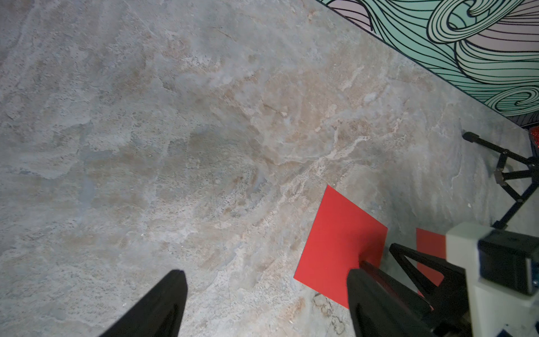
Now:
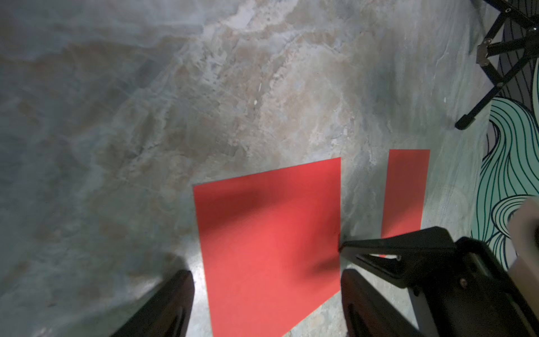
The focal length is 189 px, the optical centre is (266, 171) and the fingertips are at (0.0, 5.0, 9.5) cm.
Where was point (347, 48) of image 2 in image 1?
[379, 167]
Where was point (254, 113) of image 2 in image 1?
[333, 188]
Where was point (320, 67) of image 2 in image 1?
[364, 174]
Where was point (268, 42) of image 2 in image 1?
[340, 163]
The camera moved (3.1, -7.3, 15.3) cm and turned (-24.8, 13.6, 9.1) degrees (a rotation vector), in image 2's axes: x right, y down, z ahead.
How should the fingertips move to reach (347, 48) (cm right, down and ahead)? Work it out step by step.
Same point in image 1: (379, 167)
Lens distortion: small
With the camera's turn undone = (379, 167) rotated by (24.8, -13.6, -9.1) degrees = (326, 69)
Disparity in x = 326 − 347 = -21 px
Pixels from centre = 326 − 266 = 60 px
Depth = (focal length × move right − pixels from centre × move ahead) / disparity = (189 × 3.1 − 60 × 15.3) / (-21) = (585.9 − 918) / (-21) = -332.1 / (-21) = 15.8 cm
Right of the camera ≈ 6.9 cm
Down from the camera ≈ -9.7 cm
From the fingertips = (right, down, depth) − fingertips = (6.9, -9.7, 15.8) − (0.0, 5.0, 9.5) = (6.9, -14.7, 6.3) cm
If I closed now, would that point be between the fingertips? no
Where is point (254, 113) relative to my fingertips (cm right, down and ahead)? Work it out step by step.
Same point in image 1: (333, 188)
Lens distortion: small
With the camera's turn undone = (333, 188) rotated by (24.8, -13.6, -9.1) degrees = (283, 97)
Disparity in x = 283 − 254 = 29 px
Pixels from centre = 283 − 266 = 17 px
Depth = (focal length × move right − pixels from centre × move ahead) / disparity = (189 × 3.1 − 17 × 15.3) / 29 = (585.9 − 260.1) / 29 = 325.8 / 29 = 11.2 cm
Right of the camera ≈ -0.7 cm
Down from the camera ≈ -3.2 cm
From the fingertips = (right, down, depth) − fingertips = (-0.7, -3.2, 11.2) − (0.0, 5.0, 9.5) = (-0.7, -8.2, 1.7) cm
If I closed now, would that point be between the fingertips? no
